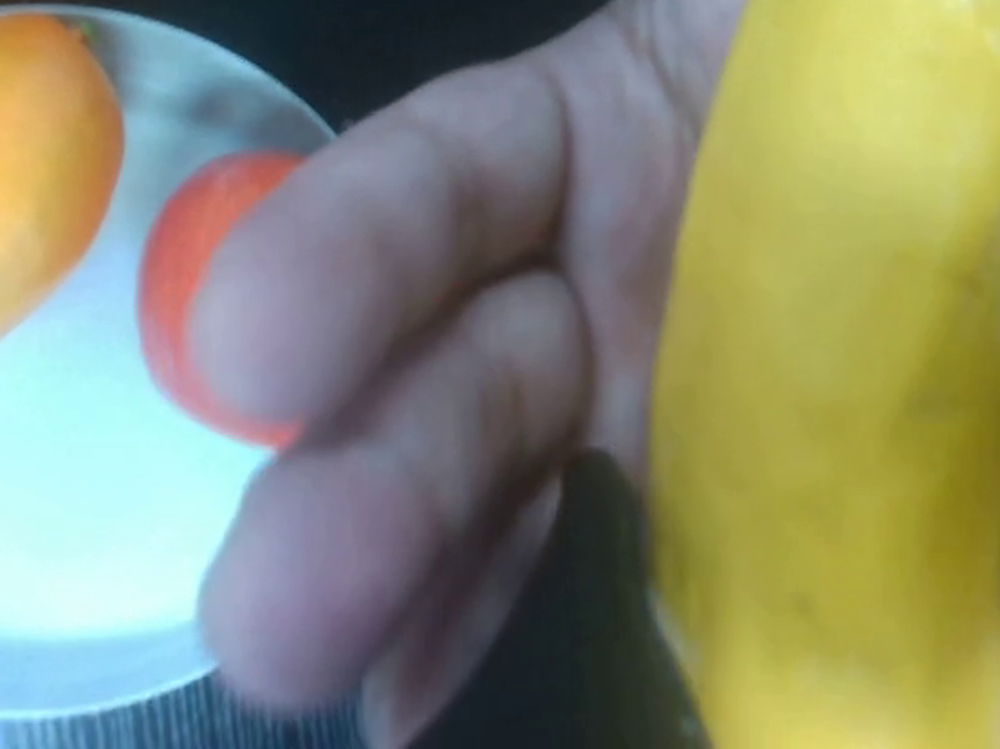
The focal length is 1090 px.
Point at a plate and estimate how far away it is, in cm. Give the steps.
Location: (78, 504)
Endpoints: (126, 15), (126, 702)
Span in the image = 702 − 15 = 687 px
True span ≈ 18.1 cm
Depth = focal length × true span / span in the image = 1090 × 18.1 / 687 = 28.7 cm
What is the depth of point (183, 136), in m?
0.291
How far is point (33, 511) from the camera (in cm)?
29.7
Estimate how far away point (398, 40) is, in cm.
33.0
